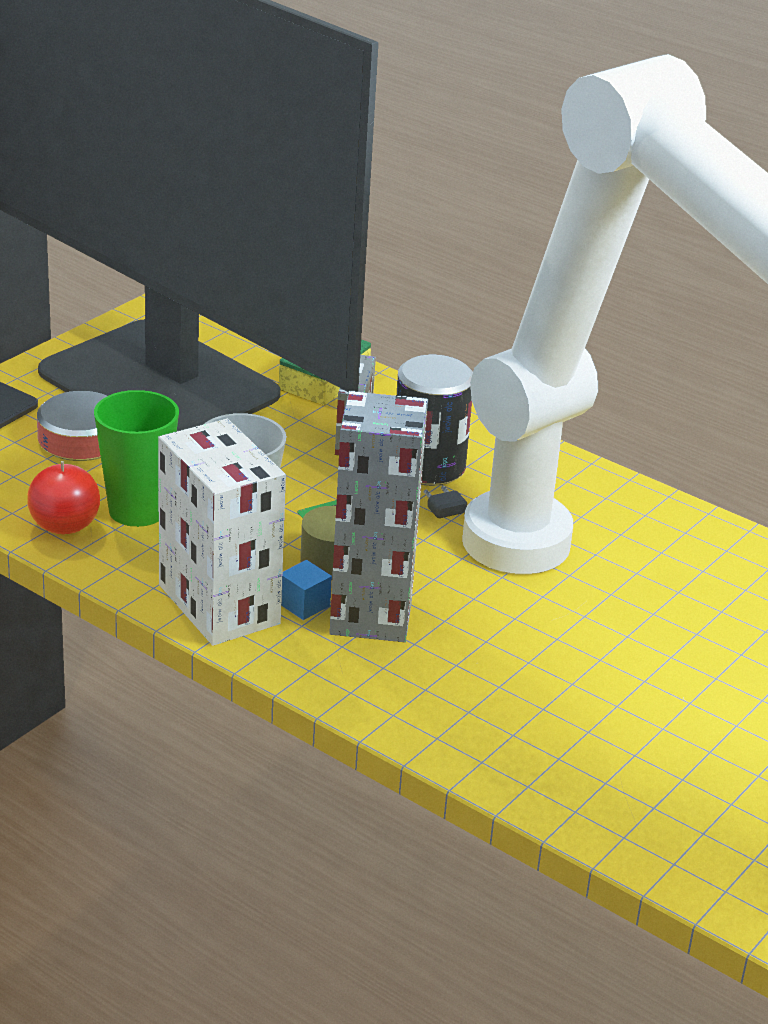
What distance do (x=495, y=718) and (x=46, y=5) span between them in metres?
0.855

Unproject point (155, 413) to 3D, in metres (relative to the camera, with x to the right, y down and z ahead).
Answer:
(-0.214, -0.092, 1.860)

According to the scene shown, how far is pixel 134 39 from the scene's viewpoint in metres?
1.893

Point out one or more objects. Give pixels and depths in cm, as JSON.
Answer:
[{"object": "monitor", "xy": [196, 183], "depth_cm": 191.0}, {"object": "box", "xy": [221, 530], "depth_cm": 165.3}]

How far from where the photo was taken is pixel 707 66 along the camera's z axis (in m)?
5.116

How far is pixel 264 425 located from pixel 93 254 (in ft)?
1.093

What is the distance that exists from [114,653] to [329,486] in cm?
108.3

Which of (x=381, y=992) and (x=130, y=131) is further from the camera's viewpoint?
(x=381, y=992)

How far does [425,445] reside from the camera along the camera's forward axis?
1.920 m

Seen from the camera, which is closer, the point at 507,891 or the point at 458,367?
the point at 458,367

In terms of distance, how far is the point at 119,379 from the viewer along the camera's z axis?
6.784ft

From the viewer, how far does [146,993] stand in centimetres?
239.0

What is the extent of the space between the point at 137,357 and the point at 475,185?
2416 mm

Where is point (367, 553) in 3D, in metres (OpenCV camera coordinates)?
(-0.014, 0.035, 1.687)

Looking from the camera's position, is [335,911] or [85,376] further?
[335,911]

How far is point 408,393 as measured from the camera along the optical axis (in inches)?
74.82

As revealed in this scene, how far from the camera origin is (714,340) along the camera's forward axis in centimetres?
386.7

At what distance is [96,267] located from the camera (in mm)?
3975
